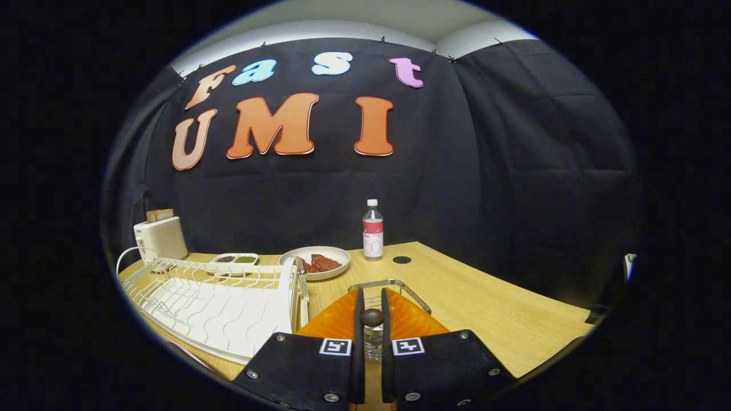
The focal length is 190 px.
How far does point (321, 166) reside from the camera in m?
0.614

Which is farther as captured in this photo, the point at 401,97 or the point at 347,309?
the point at 401,97

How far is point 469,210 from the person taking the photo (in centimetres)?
77.3

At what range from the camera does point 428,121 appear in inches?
27.00

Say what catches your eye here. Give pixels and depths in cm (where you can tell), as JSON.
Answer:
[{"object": "orange plate", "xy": [334, 324], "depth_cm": 8.9}, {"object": "white dish rack", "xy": [216, 305]}, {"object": "small divided dish", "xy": [233, 260]}, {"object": "spoon", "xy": [372, 317], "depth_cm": 9.7}, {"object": "water bottle", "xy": [373, 229]}, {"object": "metal wire basket", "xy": [389, 283]}]

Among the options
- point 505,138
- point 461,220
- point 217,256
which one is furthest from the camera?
point 461,220

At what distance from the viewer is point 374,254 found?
19.22 inches

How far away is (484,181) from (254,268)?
34.18 inches

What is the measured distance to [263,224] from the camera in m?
0.586

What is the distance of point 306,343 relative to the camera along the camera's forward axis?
0.061 m

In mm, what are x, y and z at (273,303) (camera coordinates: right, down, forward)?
(-164, 175, 250)

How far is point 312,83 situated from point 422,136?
52.7 cm

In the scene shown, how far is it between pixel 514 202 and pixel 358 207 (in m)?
0.622

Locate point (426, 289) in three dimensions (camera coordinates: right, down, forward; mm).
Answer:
(108, 169, 322)

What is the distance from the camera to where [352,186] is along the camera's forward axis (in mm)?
650

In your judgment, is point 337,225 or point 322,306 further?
point 337,225

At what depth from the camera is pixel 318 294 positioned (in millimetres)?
317

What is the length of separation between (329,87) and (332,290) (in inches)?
31.18
